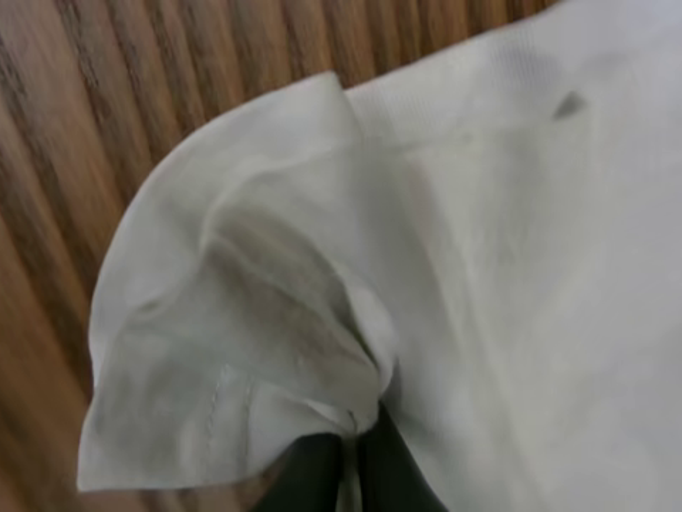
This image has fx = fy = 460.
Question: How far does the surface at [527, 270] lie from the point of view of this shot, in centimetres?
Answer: 9.3 cm

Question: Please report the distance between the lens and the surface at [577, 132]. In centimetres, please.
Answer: 8.7 cm

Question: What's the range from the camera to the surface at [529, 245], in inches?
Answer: 3.6 in

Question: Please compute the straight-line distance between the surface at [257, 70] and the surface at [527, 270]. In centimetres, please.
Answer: 6.4 cm

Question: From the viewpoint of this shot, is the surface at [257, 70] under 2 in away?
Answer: no

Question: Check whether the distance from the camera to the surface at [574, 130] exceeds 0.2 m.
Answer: no

